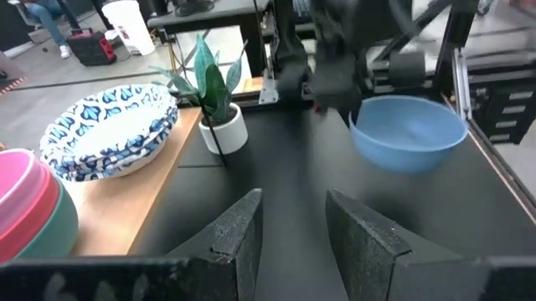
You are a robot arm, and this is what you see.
Operator: Hooking the slate-blue bowl at <408, 130> and towing it leftward across the picture would take it which way, away from the centre or toward the centre?
(A) toward the centre
(B) away from the centre
Robot: (A) toward the centre
Operator: In a vertically flipped version of this photo, is the green bowl at <53, 242> on the right or left?
(A) right
(B) left
Robot: (B) left
Operator: In a per-half count of items, which half's total, left or right, does the pink bowl at <13, 199> add to?
(A) right
(B) left
Robot: (B) left
